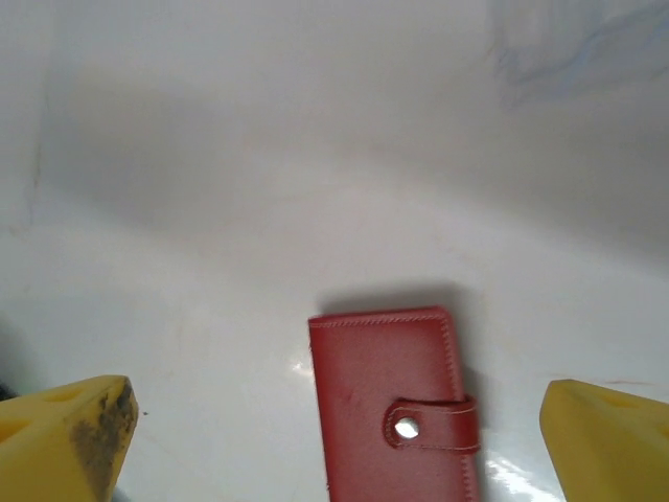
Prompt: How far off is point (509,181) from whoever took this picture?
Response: 18.8cm.

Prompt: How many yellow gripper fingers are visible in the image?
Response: Two yellow gripper fingers are visible.

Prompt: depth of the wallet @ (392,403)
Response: 19.3cm.

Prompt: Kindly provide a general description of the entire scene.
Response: A red, leather-like case with stitched edges and a snap-fastened strap lies on a glossy white surface, partly cut off by the bottom of the image. Yellow gripper fingers appear at the lower left and lower right, the left one bearing dark marks. A blurry, translucent object is partly visible in the upper right corner.

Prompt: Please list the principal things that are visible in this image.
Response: Red snap-fastened case, yellow gripper fingers, white surface, translucent object

